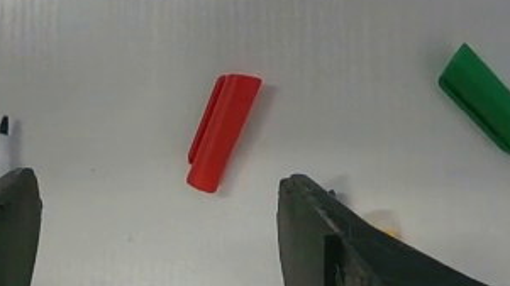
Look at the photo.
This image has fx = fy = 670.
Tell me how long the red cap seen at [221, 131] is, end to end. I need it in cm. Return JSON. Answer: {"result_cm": 4.1}
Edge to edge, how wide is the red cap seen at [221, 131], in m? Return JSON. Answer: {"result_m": 0.014}
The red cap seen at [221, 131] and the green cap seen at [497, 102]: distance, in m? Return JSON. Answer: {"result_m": 0.087}
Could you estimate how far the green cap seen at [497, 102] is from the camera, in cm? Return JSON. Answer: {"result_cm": 20.5}
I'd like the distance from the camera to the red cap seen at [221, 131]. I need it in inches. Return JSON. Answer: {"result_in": 8.8}
